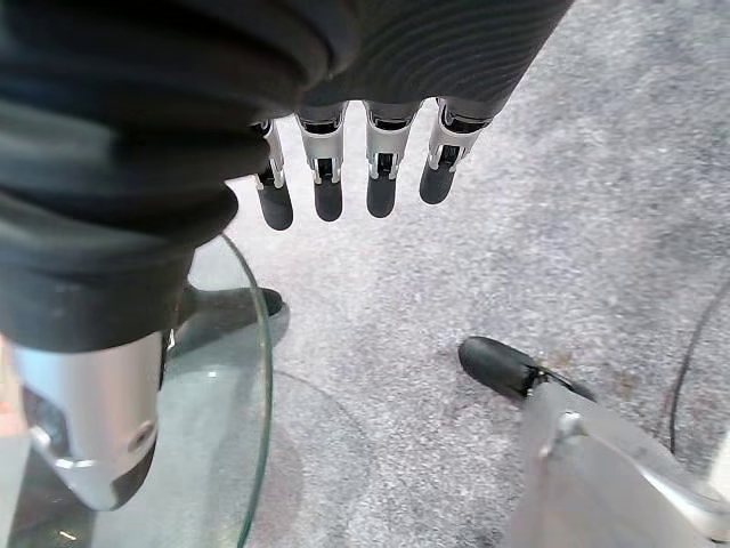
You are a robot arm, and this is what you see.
### Is the point at (333,402) nearer the camera than the point at (167,337), or is it the reverse? Tell me briefly.
The point at (167,337), I think.

### Depth of the point at (611,103) from the viewer? Roughly is fine. Tell me briefly.
I'd estimate 24 in.

### Report the depth value at the point at (400,411). Roughly is fine. Tell me briefly.
Roughly 25 in from the viewpoint.

### How much distance separates the camera from the point at (668,161)? Roughly is fine. Tell me briefly.
The depth is 22 in.

